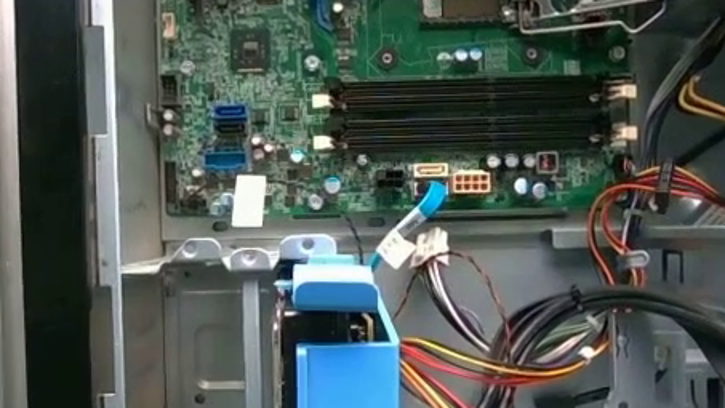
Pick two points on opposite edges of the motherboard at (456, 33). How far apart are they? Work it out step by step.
True span: about 24.3 cm
Opposite edges: (159, 33), (631, 33)
Apparent span = 631 - 159 = 472 px
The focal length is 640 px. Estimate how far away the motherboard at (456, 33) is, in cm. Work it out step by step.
Depth = focal length * true span / apparent span = 640 * 24.3 / 472 = 32.9 cm
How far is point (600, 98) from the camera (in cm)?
31.5
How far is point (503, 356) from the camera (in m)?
0.293
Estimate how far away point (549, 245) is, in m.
0.340
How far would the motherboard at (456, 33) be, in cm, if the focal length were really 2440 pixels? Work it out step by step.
Depth = focal length * true span / apparent span = 2440 * 24.3 / 472 = 125.6 cm
